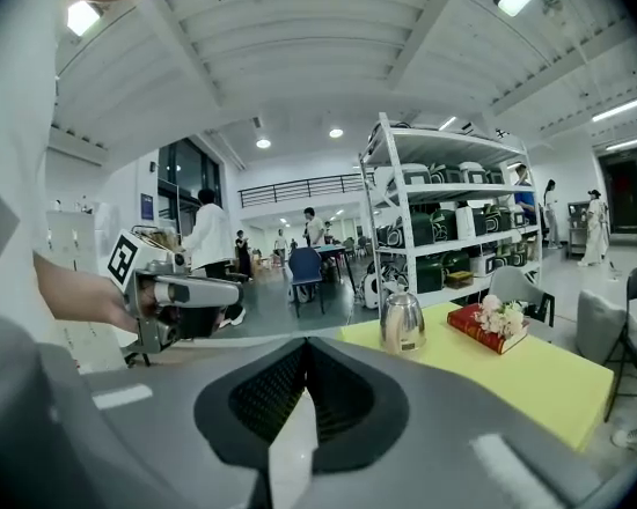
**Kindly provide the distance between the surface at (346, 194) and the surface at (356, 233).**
I'd say 59.2 inches.

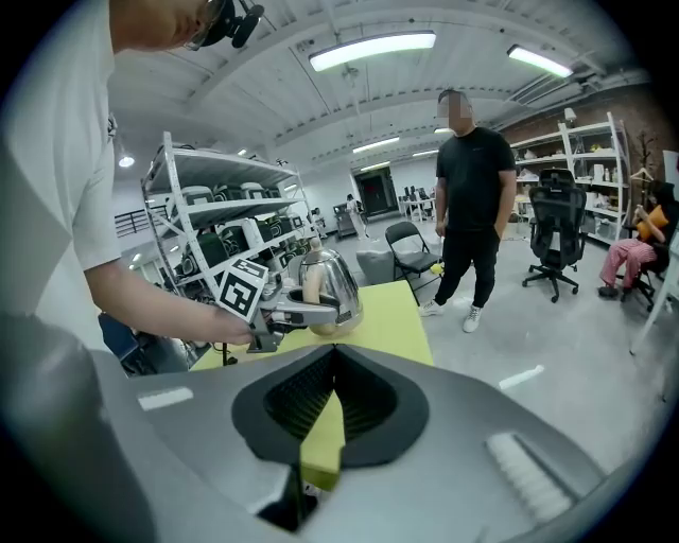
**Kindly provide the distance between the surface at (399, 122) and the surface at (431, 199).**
I'd say 91.8 inches.

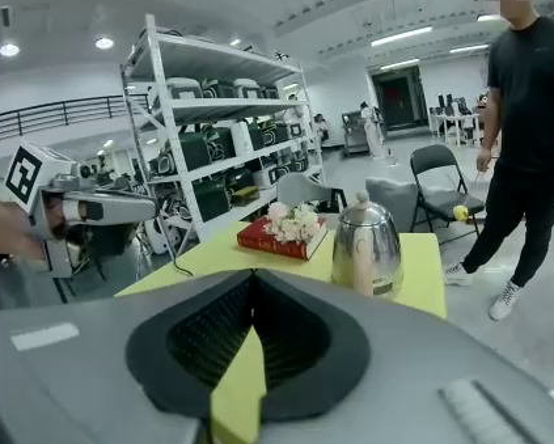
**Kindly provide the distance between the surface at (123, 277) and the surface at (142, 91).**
I'd say 285.6 inches.

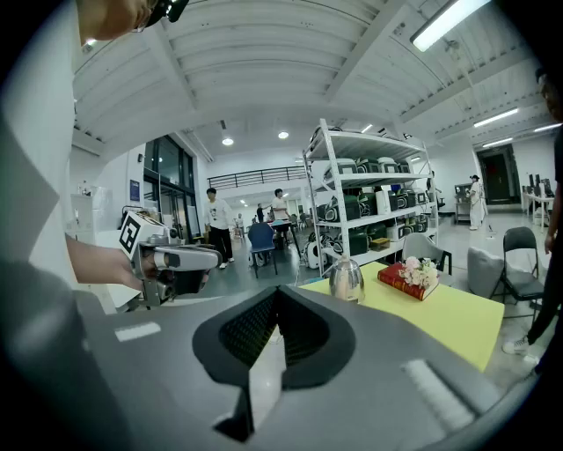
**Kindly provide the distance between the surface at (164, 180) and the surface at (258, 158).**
I'd say 182.4 inches.

